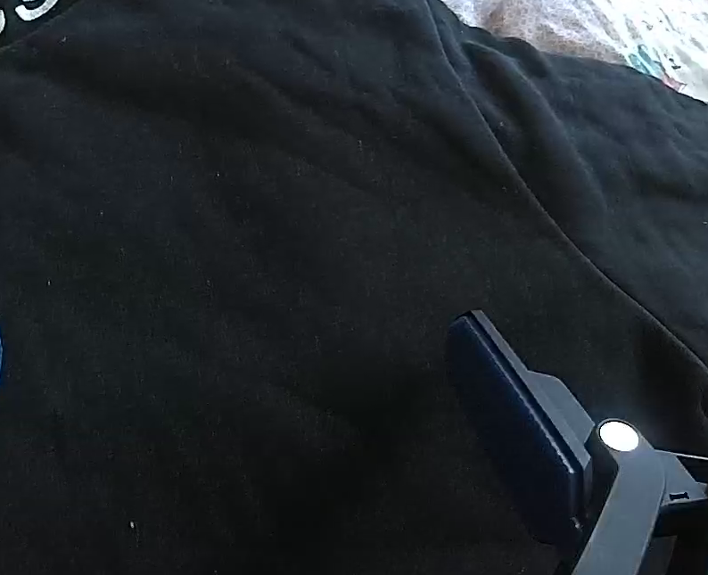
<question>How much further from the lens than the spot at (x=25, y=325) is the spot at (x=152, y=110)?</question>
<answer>2.9 cm</answer>
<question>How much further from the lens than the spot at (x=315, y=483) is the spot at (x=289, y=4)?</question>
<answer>4.6 cm</answer>
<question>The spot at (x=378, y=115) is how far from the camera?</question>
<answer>15.2 cm</answer>
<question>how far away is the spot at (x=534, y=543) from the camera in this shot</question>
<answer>12.1 cm</answer>
